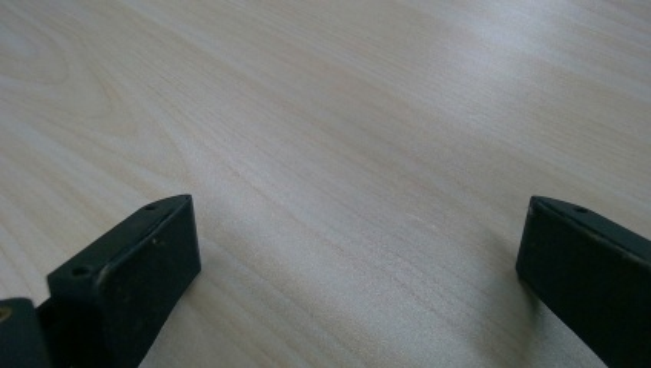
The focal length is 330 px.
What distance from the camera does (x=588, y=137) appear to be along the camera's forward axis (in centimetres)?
12.0

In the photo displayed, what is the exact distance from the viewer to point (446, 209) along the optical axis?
10.6 cm

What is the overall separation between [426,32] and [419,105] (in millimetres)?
44

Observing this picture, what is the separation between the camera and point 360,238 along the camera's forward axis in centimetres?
10.1

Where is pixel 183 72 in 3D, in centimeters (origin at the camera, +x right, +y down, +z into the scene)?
(-5.8, -4.5, 13.6)

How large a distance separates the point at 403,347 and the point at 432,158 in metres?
0.061

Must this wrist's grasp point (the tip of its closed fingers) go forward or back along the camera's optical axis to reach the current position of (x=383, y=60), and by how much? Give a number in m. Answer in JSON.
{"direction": "forward", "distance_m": 0.027}

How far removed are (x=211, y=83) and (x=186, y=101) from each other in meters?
0.013

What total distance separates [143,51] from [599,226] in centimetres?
16.7

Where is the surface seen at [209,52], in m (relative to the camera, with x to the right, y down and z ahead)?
(-0.049, -0.056, 0.142)

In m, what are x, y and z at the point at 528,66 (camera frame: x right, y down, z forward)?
(0.085, -0.049, 0.138)

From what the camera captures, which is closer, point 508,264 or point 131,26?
point 508,264

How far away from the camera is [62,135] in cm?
12.0

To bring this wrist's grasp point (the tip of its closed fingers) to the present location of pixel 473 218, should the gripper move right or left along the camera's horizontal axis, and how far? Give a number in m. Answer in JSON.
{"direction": "right", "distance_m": 0.038}

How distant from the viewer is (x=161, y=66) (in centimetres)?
13.8

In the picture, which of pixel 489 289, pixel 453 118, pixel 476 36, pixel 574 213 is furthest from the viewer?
pixel 476 36

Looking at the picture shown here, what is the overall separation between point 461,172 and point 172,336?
0.100m

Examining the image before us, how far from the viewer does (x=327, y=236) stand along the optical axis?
0.101m

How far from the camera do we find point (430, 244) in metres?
0.100

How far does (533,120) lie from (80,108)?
0.171m

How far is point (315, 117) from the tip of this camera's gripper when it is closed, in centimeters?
3.6

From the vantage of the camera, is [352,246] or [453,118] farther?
[453,118]

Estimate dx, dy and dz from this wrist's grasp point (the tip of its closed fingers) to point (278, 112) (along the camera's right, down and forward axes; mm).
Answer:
(-26, -33, 13)

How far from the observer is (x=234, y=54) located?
141 mm

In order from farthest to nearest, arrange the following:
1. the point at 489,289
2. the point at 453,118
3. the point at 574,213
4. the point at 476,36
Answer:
1. the point at 476,36
2. the point at 453,118
3. the point at 489,289
4. the point at 574,213

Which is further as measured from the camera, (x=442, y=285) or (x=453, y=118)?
(x=453, y=118)

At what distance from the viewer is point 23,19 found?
0.504 feet
